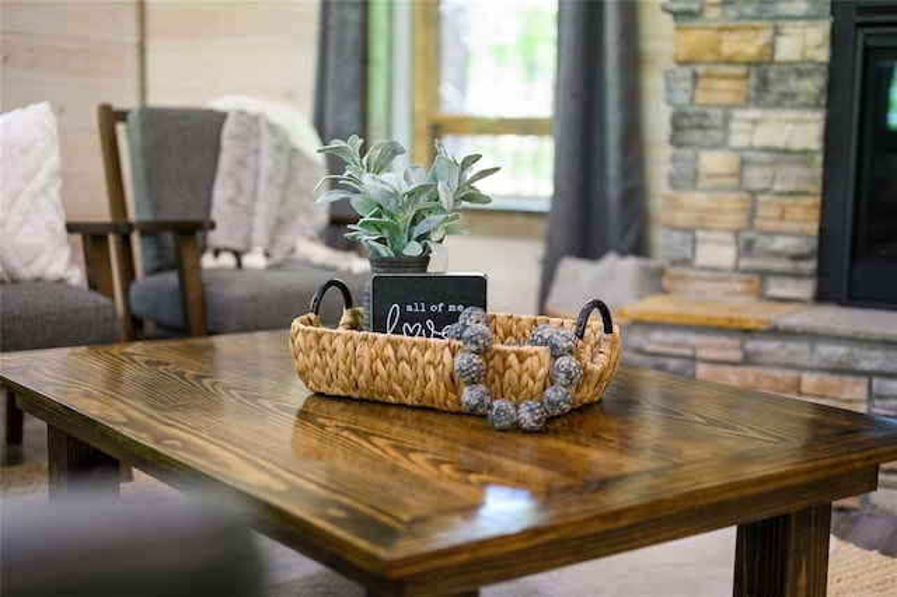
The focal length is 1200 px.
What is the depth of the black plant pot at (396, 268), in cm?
183.7
